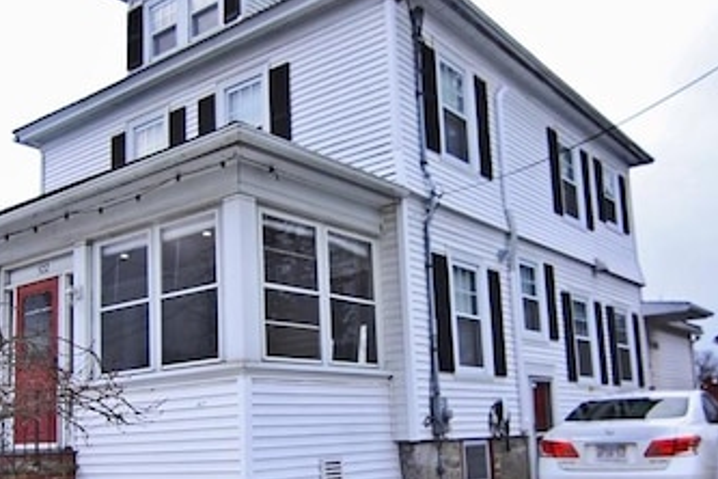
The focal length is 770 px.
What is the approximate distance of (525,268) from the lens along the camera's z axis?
12.7 m

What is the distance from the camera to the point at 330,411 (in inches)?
327

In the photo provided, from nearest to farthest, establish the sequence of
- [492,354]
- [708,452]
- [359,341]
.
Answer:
[708,452] → [359,341] → [492,354]

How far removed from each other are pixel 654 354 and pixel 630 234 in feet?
15.5

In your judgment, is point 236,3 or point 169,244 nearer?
point 169,244

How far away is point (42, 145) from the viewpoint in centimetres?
1541

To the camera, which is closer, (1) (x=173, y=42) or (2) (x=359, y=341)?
(2) (x=359, y=341)

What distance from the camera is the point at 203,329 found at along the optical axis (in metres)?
7.95

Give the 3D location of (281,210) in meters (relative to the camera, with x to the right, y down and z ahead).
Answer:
(-0.84, -0.30, 8.39)

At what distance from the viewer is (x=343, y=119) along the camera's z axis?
10.6 meters

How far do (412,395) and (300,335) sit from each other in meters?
1.79

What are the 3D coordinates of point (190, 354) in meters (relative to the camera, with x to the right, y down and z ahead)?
(-1.77, 1.22, 7.98)

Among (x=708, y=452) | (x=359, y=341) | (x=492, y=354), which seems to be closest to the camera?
(x=708, y=452)

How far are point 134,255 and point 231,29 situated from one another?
4.61 m

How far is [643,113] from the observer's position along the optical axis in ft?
34.9

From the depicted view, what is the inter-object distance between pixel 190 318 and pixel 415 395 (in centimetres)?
293

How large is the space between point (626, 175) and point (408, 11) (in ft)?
31.2

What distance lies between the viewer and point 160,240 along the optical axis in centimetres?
850

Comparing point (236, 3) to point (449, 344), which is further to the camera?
point (236, 3)

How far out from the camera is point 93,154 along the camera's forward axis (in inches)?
562

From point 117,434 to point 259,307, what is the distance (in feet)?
7.36

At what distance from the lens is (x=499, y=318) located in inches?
453

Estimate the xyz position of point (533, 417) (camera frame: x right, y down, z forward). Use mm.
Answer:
(2782, 2837, 12003)
